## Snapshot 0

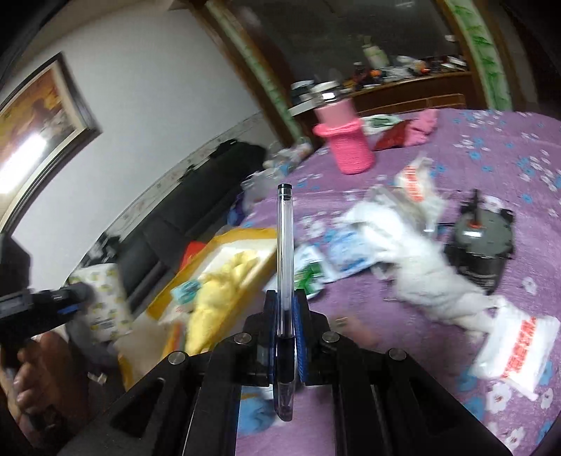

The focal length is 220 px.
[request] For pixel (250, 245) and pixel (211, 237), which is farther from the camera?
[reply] Pixel (211, 237)
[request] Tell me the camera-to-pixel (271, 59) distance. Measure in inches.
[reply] 44 inches
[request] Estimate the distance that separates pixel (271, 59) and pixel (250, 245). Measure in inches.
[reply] 58 inches
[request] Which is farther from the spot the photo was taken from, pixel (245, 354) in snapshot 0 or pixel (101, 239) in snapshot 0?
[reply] Pixel (101, 239) in snapshot 0
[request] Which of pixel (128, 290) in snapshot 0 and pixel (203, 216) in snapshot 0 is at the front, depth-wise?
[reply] Pixel (128, 290) in snapshot 0
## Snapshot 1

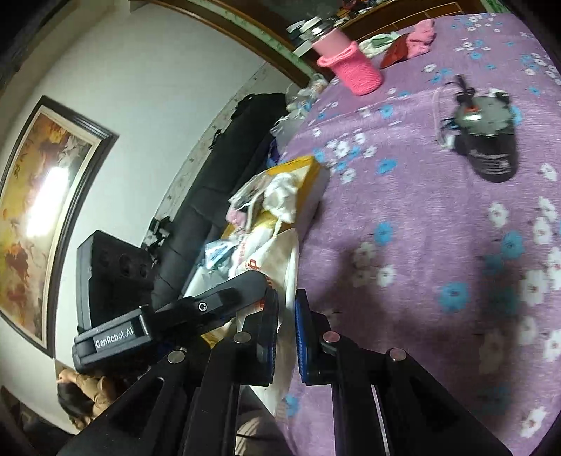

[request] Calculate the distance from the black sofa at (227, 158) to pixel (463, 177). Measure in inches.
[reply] 51 inches
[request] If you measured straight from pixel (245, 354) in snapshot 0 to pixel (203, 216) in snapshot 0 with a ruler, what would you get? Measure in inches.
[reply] 48 inches
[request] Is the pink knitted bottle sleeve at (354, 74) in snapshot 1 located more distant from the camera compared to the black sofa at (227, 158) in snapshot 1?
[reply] No
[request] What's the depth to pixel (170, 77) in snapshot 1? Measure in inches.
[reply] 42 inches
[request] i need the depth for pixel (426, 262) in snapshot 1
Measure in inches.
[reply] 6 inches
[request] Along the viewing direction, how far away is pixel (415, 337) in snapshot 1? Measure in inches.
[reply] 5 inches
